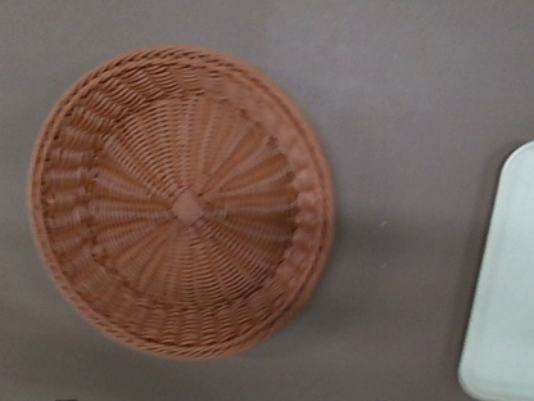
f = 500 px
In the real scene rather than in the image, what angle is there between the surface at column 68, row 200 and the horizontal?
Approximately 57°.

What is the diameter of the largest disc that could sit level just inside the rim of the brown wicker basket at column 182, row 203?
Approximately 0.273 m.

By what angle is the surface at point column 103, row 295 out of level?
Approximately 57°.

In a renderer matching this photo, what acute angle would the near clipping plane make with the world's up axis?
Approximately 79°.

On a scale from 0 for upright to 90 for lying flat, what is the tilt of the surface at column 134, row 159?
Approximately 88°.

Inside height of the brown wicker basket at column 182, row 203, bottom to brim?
Approximately 0.045 m.

